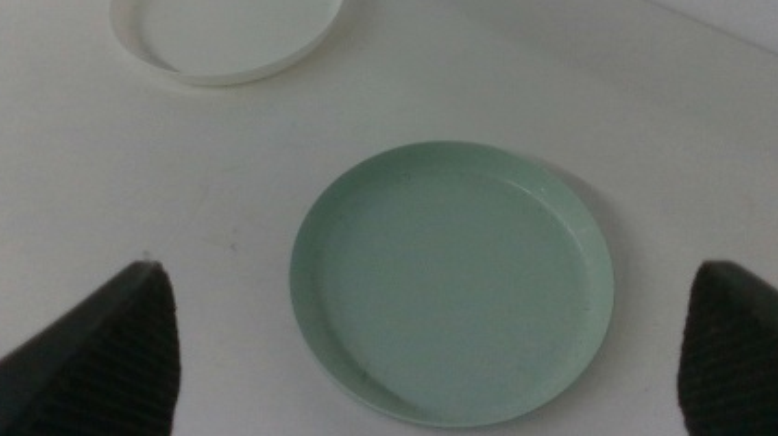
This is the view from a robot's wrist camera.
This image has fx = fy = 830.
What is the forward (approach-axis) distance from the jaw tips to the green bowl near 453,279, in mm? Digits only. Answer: 331
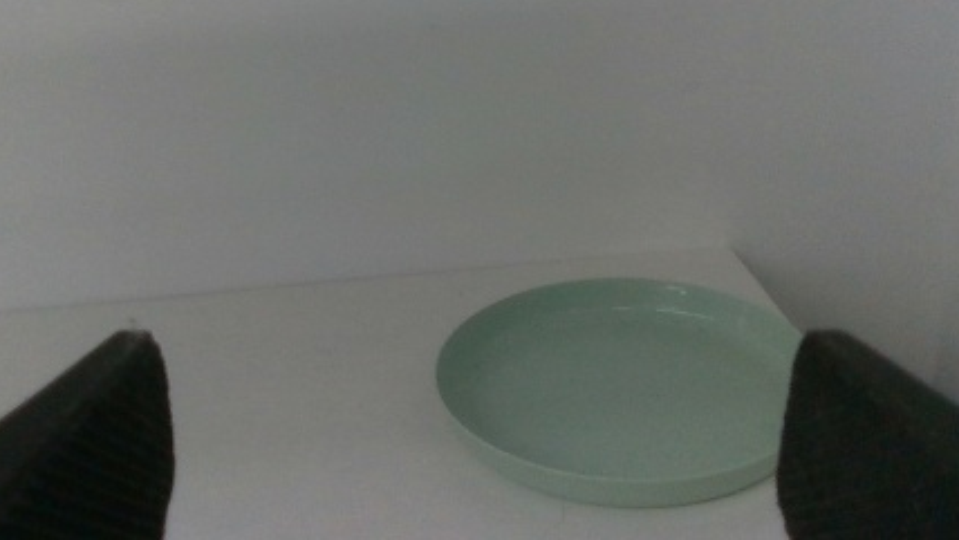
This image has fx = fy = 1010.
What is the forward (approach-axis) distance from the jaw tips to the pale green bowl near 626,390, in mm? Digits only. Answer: 339
